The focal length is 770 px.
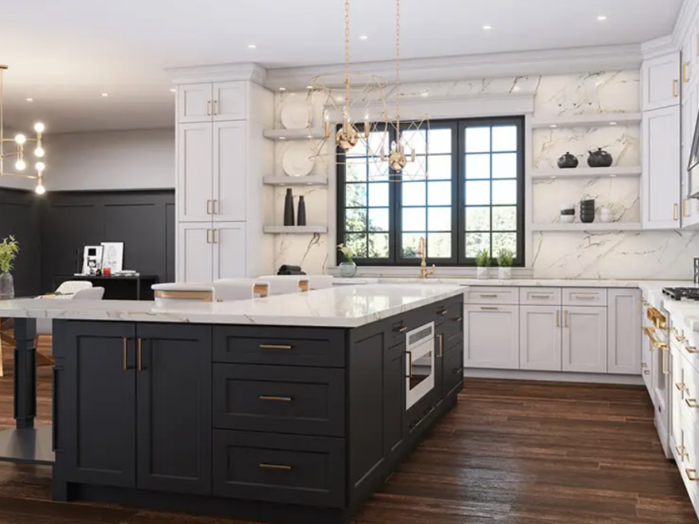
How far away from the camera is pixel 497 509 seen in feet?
10.7

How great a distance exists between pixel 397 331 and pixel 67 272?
824 centimetres

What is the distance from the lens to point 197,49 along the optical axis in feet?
21.6

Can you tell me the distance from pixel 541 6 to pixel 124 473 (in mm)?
4141

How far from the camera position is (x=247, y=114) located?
7.13 meters

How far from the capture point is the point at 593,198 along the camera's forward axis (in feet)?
22.5

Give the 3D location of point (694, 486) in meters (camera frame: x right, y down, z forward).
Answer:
(1.32, 0.86, 2.93)

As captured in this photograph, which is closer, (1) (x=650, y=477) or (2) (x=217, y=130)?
(1) (x=650, y=477)

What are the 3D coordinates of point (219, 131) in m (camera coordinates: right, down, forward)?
(-1.21, -1.22, 7.25)

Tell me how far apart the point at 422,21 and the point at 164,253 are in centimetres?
565

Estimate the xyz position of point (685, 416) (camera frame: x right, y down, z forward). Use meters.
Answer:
(1.37, 0.63, 3.13)

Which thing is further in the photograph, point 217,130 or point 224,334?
point 217,130

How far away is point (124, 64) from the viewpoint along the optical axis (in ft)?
23.2

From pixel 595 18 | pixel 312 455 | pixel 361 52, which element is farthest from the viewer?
pixel 361 52

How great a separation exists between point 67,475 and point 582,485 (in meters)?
2.31

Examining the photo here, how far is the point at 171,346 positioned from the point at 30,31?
13.2ft

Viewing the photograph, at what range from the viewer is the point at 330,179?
757cm

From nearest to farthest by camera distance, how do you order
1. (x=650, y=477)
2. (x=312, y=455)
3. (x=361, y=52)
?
(x=312, y=455)
(x=650, y=477)
(x=361, y=52)

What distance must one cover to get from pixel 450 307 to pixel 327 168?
9.75ft

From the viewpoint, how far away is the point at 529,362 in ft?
21.3

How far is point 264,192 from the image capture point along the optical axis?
7.55m

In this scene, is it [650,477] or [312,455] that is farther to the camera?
[650,477]

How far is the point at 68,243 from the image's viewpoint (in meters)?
10.8
